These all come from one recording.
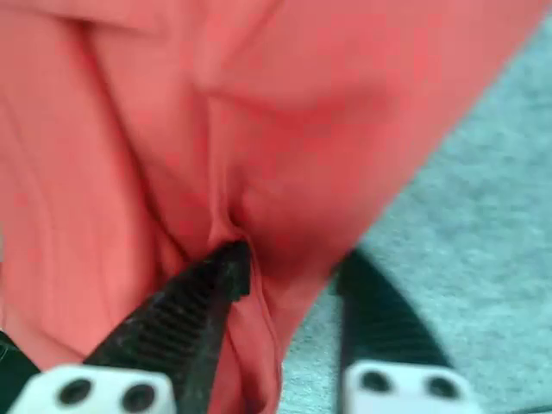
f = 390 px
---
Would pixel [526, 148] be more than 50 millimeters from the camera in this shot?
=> yes
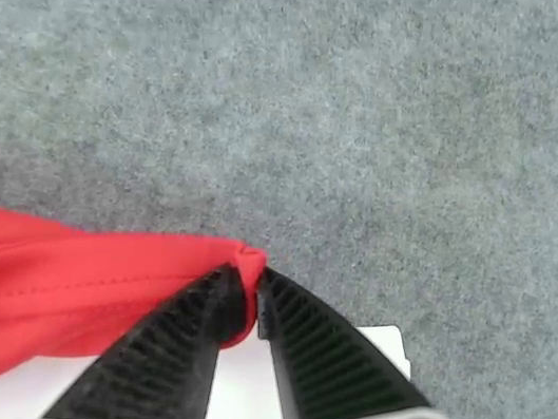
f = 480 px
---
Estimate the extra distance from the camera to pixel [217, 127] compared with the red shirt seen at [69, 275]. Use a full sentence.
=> Pixel [217, 127] sits deeper in the scene than the red shirt seen at [69, 275], by 37 millimeters.
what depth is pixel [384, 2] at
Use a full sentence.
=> Pixel [384, 2] lies at roughly 197 millimeters from the camera.
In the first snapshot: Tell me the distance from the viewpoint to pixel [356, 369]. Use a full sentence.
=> Pixel [356, 369] lies at roughly 79 millimeters from the camera.
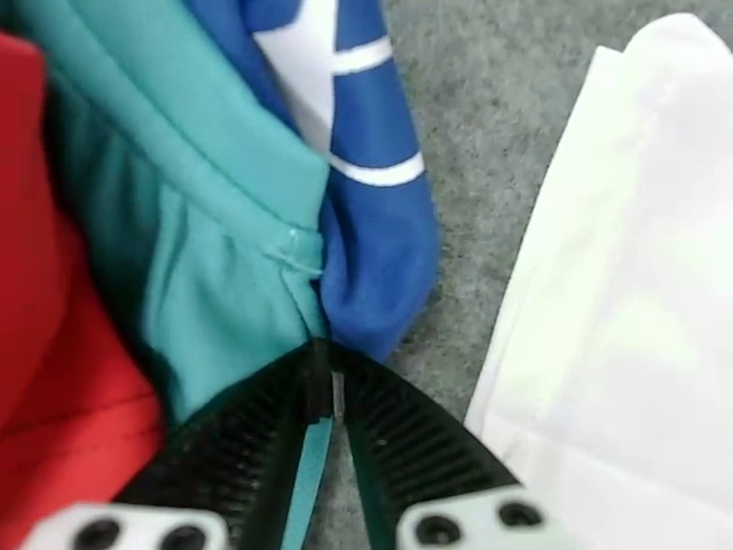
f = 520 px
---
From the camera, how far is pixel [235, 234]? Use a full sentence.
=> From the lens, pixel [235, 234] is about 93 millimeters away.
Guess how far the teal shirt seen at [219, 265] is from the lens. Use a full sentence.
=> The teal shirt seen at [219, 265] is at a depth of 98 millimeters.
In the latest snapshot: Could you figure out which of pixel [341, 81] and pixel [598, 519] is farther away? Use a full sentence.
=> Given pixel [341, 81] and pixel [598, 519], the farther one from the lens is pixel [598, 519].
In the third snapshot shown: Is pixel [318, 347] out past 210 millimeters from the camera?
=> no
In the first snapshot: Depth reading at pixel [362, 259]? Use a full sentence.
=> The camera depth at pixel [362, 259] is 117 millimeters.
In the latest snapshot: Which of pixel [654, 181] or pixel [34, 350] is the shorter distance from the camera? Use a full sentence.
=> Checking pixel [654, 181] against pixel [34, 350], the one with less depth is pixel [34, 350].
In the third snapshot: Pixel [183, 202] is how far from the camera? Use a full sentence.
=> From the lens, pixel [183, 202] is about 92 millimeters away.
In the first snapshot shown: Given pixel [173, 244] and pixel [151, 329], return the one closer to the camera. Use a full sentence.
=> Checking pixel [173, 244] against pixel [151, 329], the one with less depth is pixel [151, 329].
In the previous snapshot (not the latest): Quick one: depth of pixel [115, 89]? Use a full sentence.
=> Pixel [115, 89] is at a depth of 164 millimeters.
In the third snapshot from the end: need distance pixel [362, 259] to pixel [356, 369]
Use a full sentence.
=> The 3D distance between pixel [362, 259] and pixel [356, 369] comes to 43 millimeters.
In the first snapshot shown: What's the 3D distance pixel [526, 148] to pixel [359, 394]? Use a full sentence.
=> The real-world distance between pixel [526, 148] and pixel [359, 394] is approximately 69 millimeters.
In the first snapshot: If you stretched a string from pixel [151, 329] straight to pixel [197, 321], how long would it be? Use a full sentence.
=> Pixel [197, 321] lies at a distance from pixel [151, 329] of about 11 millimeters.
